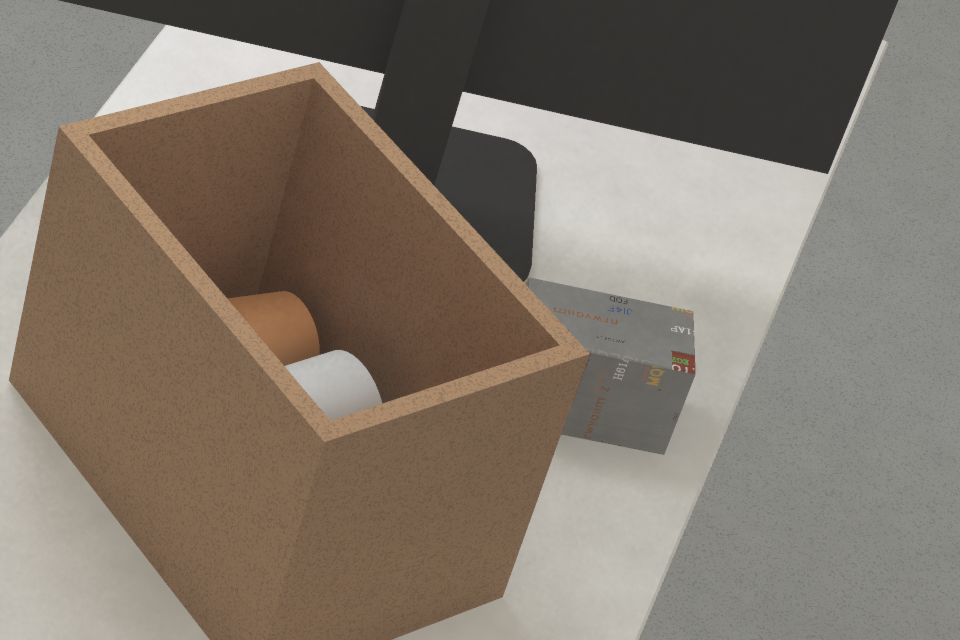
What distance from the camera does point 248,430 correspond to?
187.0cm

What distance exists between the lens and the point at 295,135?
208.9 centimetres

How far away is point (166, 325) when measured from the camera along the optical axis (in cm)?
191.6

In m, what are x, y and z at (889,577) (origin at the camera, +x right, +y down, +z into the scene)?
(0.443, 0.279, 3.405)

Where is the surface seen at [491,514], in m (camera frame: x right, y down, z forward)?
(0.007, 0.122, 1.980)

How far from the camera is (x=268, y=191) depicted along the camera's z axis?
2.112m

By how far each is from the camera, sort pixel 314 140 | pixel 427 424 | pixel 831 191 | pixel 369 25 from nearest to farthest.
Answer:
1. pixel 427 424
2. pixel 314 140
3. pixel 369 25
4. pixel 831 191

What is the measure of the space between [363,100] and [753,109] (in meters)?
0.323

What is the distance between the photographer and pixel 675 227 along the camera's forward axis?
2400 mm

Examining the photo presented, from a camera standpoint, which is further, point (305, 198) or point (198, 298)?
point (305, 198)

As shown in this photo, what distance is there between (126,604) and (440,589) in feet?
0.652

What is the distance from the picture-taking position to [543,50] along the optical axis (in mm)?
2253

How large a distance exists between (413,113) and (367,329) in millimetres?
237

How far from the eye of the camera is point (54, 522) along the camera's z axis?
2014 millimetres

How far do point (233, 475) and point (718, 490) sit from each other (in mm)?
1601

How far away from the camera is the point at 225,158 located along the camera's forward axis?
2060 millimetres

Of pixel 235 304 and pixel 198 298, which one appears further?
pixel 235 304
